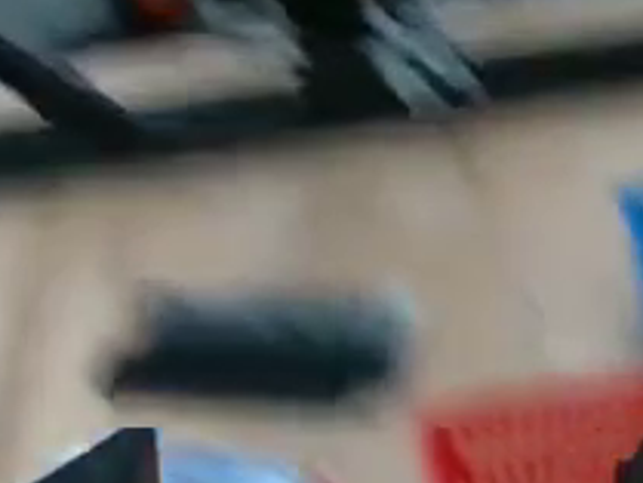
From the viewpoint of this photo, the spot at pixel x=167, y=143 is 67.4cm away.
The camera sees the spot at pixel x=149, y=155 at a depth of 67.6cm.
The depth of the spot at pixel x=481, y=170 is 63.3cm.
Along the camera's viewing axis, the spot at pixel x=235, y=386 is 46.9cm out.
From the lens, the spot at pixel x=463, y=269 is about 54.1cm away.
